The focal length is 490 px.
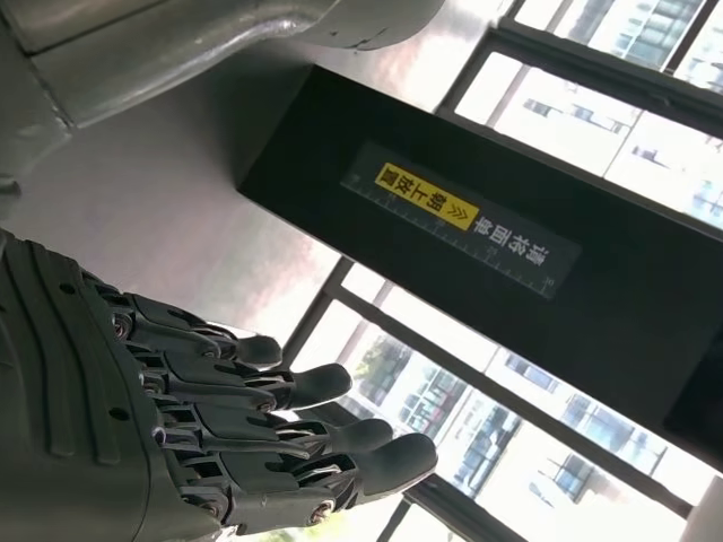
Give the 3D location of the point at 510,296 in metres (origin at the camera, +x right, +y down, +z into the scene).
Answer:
(0.115, 0.020, 0.389)

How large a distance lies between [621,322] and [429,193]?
0.176 meters

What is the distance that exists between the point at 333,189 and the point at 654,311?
0.884ft

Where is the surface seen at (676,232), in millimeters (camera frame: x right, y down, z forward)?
(232, -29, 375)

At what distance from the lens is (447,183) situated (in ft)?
1.364

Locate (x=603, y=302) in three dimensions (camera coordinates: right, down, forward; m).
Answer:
(0.180, 0.023, 0.375)

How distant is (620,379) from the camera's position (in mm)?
362

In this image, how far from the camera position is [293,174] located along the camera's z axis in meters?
0.450

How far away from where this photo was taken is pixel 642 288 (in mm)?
373

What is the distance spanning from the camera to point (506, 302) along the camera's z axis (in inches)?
15.29

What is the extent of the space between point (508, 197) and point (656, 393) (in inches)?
7.04

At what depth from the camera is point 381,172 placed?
43.1 cm

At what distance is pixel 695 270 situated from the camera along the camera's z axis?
368 millimetres

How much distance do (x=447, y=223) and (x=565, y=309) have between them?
0.369 ft

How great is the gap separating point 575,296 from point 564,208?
2.77 inches

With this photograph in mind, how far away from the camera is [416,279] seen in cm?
40.8

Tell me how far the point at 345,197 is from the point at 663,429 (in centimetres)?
29.9

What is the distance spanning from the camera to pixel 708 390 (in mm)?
350
